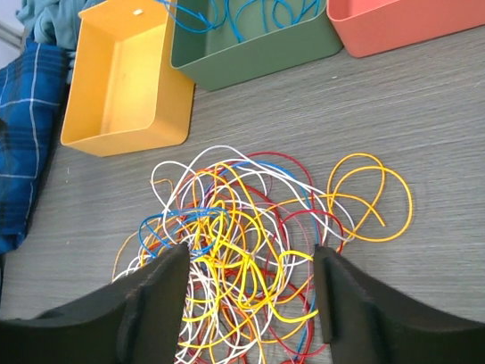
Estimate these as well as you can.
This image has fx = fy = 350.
Operator: If a grasp were aimed at the exact centre of this view, on which side of the gripper would the orange tray @ [371, 27] be, right or left?
Robot: right
Operator: Suppose the orange tray @ [371, 27] moved straight down the image without any sideways drift. Would it end up in the left half of the frame?
Robot: no
Operator: Where would you grab the yellow bin @ [129, 103], its right or left side, to pull it out toward the nearest side edge of the image?
Robot: left
